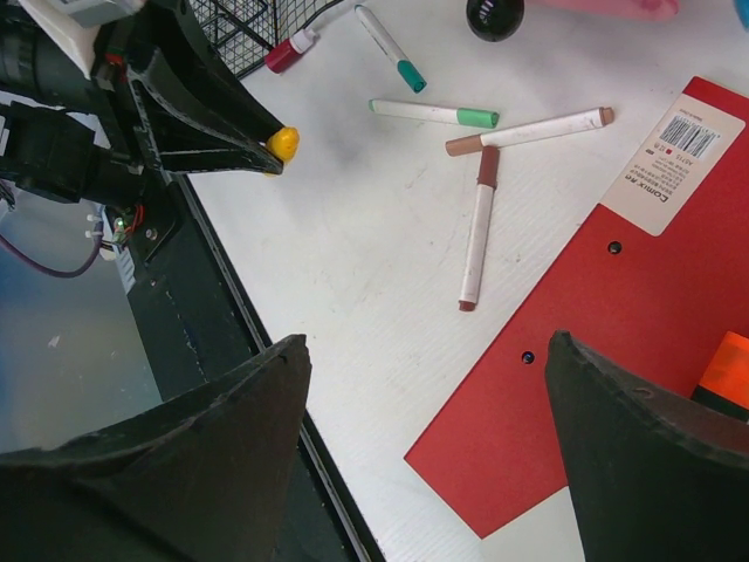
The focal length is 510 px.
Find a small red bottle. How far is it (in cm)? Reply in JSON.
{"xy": [283, 55], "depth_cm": 49.8}
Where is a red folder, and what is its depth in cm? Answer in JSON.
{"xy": [648, 301], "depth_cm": 29.2}
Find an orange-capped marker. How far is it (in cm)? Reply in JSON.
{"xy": [739, 374], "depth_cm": 25.3}
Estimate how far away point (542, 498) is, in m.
0.30
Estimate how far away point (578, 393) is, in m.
0.12
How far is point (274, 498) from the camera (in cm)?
11.6
